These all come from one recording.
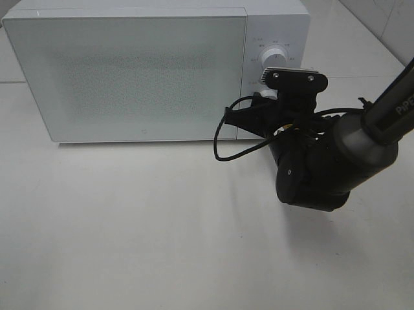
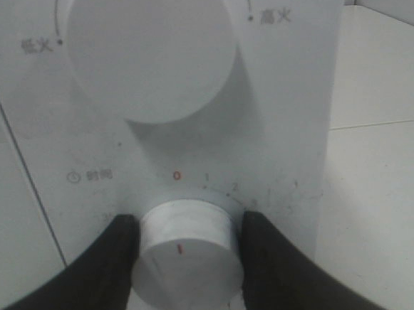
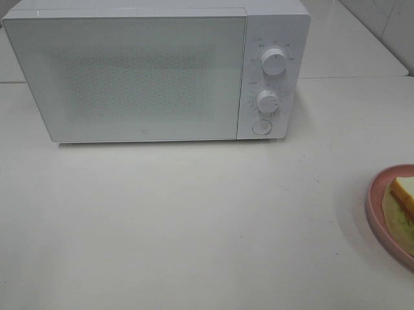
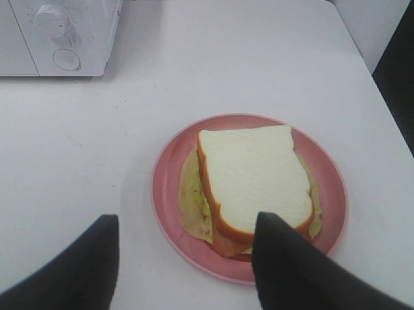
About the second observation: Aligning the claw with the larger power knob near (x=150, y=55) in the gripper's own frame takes 1 cm to the left and 6 cm up.
